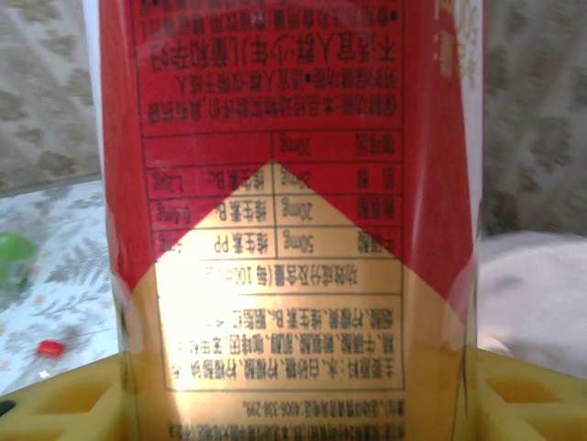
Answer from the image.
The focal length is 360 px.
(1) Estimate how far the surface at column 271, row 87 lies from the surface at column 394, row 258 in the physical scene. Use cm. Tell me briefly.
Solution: Approximately 3.3 centimeters.
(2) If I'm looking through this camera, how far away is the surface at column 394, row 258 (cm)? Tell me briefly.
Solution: That's 5.6 centimeters.
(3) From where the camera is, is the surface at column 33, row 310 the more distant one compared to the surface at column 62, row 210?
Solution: No
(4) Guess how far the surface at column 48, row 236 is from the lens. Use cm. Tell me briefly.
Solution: I'd estimate 60.4 centimeters.
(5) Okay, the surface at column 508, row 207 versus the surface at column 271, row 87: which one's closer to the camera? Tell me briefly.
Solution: The surface at column 271, row 87 is closer.
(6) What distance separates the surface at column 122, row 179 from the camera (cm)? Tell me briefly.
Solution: Looks like 5.7 centimeters.
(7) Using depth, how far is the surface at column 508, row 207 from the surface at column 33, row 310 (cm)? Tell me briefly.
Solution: Straight line: 71.3 centimeters.
